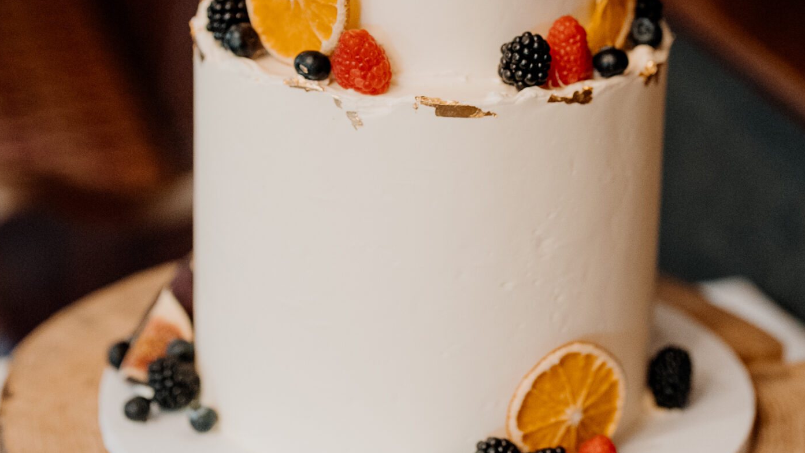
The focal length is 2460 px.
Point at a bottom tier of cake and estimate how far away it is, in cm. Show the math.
Pixel: (410, 254)
Edge pixels: (197, 311), (659, 187)
Size in the image = √((659 - 197)² + (311 - 187)²) = 478 px
Physical size ≈ 19.6 cm
Distance = focal length × physical size / size in the image = 2460 × 19.6 / 478 = 100.9 cm
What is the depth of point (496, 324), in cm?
100.4
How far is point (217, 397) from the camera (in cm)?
105.8
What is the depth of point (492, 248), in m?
0.994
